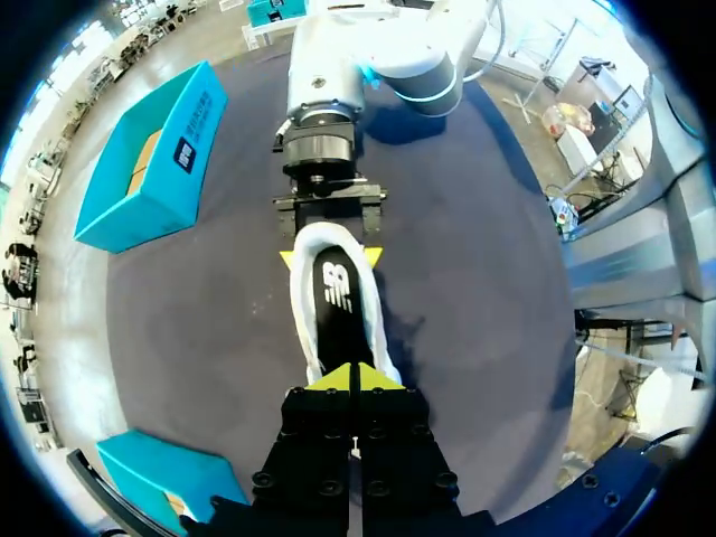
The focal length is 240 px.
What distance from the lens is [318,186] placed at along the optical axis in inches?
9.57

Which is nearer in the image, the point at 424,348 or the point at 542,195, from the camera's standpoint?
the point at 424,348

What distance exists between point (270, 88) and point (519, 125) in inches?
74.61

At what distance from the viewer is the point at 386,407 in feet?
0.256

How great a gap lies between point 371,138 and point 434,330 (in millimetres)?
322

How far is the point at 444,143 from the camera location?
1.157 ft

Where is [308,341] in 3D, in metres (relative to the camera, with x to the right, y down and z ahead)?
(-0.049, 0.069, 0.232)

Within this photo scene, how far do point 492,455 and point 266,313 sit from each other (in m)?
0.432

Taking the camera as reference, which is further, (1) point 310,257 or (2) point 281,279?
(2) point 281,279

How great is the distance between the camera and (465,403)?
278mm

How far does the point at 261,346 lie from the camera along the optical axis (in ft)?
0.982

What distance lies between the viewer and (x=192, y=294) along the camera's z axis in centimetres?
31.4

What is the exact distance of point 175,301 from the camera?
31.2 centimetres

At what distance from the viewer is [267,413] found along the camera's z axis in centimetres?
28.0

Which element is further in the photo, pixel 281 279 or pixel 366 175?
pixel 366 175

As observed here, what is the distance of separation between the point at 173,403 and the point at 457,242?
21.52 inches

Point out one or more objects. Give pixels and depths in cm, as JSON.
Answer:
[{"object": "black insole", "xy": [337, 308], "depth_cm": 26.6}]

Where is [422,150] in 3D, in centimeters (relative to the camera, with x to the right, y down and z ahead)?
(11.1, -20.9, 35.0)
